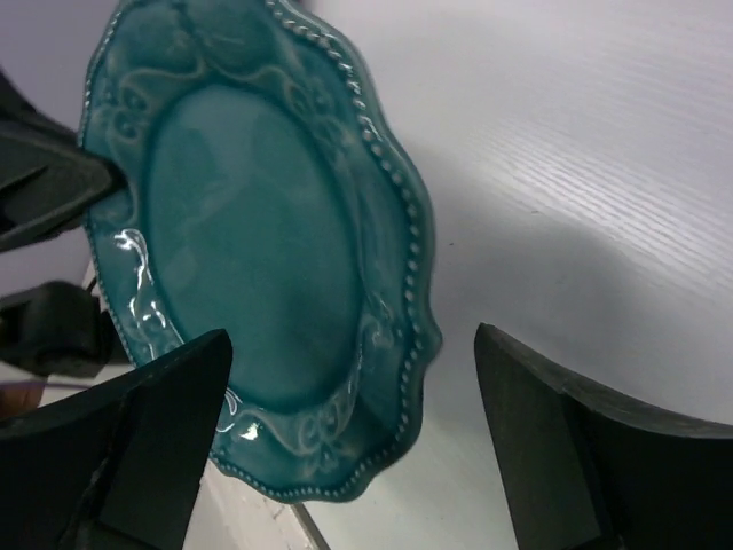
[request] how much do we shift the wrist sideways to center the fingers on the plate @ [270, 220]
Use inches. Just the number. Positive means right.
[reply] -1.2
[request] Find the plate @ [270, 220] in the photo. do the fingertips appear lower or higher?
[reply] lower
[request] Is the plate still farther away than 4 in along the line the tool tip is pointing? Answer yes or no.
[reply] no
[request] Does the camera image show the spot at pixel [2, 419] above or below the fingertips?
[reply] below
